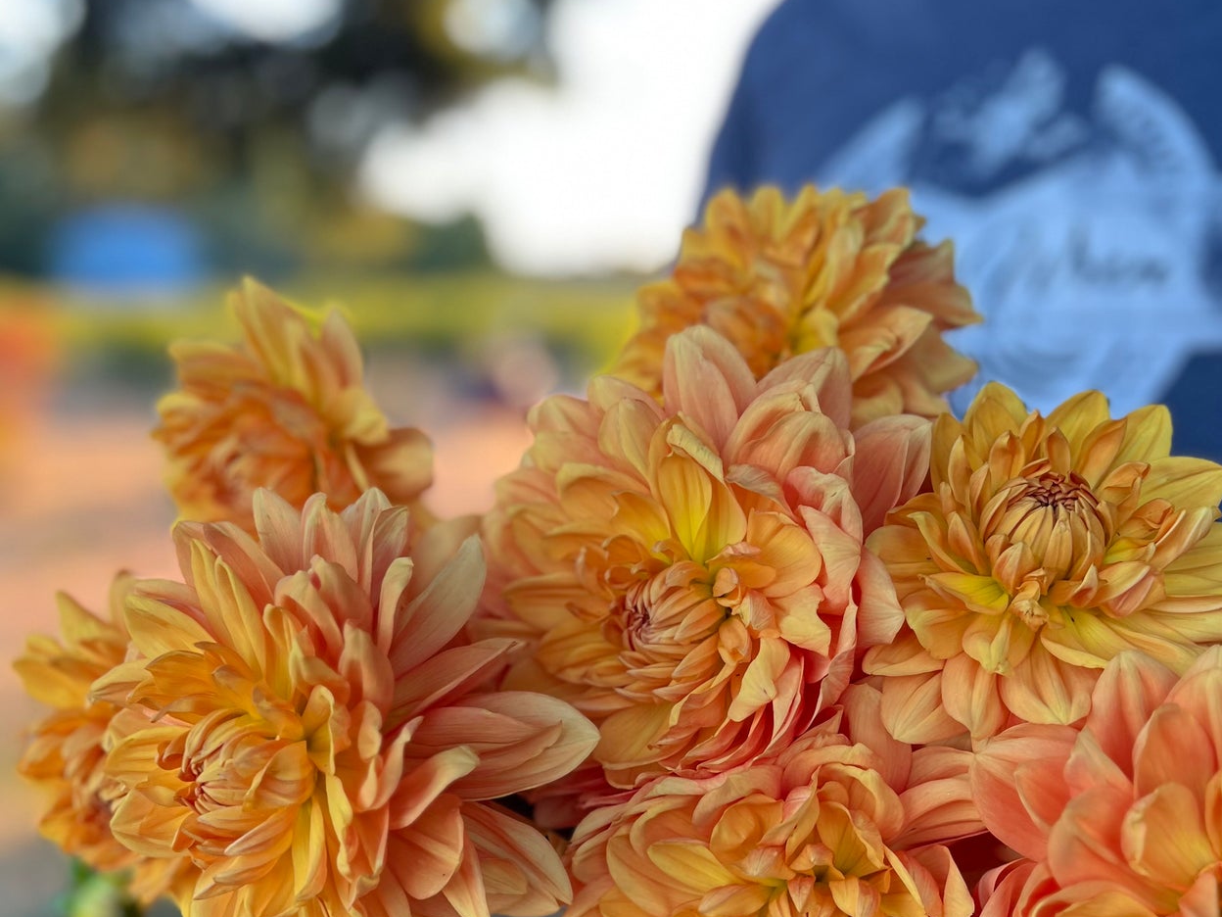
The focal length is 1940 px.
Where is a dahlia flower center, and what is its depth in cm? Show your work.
Position in the image: (242, 775)
Endpoints: (187, 805), (306, 743)
Span in the image = √((306 − 187)² + (805 − 743)²) = 134 px
Real span ≈ 3.5 cm
Depth = focal length × real span / span in the image = 1940 × 3.5 / 134 = 50.7 cm
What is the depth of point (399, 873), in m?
0.514
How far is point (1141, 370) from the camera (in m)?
0.881
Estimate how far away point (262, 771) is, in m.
0.503
